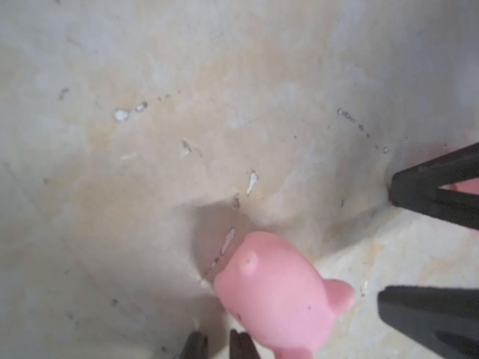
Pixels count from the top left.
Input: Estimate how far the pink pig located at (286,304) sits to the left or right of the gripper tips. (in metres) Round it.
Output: right 0.02 m
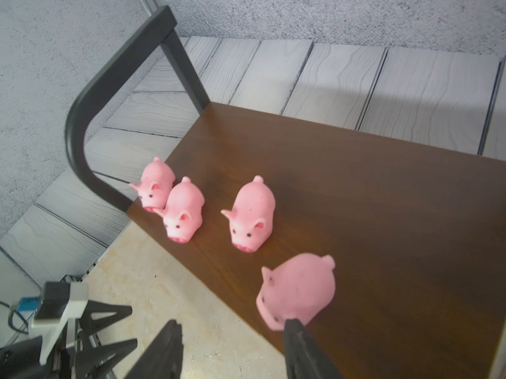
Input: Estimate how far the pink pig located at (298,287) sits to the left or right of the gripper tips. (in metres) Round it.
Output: right 0.03 m
